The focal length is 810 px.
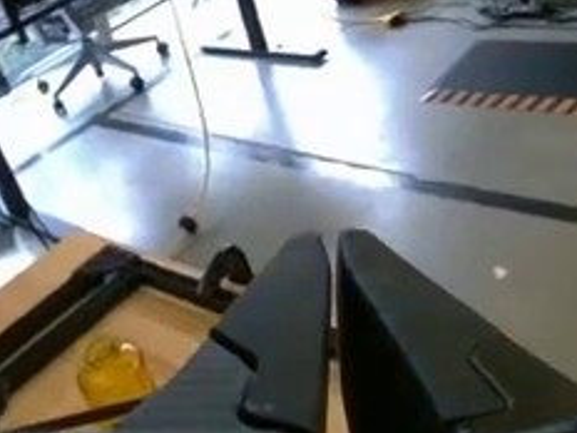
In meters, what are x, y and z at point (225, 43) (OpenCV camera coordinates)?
(-0.310, -0.845, 3.866)

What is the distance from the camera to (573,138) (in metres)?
2.52

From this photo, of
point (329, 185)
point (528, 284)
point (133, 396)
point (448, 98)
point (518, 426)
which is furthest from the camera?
point (448, 98)

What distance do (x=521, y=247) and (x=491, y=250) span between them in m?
0.08

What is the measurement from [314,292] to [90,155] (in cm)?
330.1

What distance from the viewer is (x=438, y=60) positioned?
3.19 meters

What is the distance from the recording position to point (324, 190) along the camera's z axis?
2638mm

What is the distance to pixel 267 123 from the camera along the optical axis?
312.1 cm

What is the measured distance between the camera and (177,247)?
2.57m

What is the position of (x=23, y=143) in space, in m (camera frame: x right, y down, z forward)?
(-1.179, -0.328, 3.529)

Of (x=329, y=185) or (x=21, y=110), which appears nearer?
(x=329, y=185)

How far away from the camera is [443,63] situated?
316.3 centimetres

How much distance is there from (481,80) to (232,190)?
39.70 inches

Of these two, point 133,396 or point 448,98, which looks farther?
point 448,98

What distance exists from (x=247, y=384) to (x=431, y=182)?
8.214ft

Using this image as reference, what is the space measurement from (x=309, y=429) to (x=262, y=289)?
2.6cm

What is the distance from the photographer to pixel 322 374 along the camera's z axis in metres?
0.07

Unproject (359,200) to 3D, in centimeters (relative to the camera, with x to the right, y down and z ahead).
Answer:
(21.9, -5.6, 254.9)

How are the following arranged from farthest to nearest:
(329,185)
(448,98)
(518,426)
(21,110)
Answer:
(21,110) → (448,98) → (329,185) → (518,426)

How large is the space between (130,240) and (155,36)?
5.311 ft

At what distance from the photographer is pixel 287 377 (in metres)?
0.07

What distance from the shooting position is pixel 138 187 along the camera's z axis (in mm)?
2961
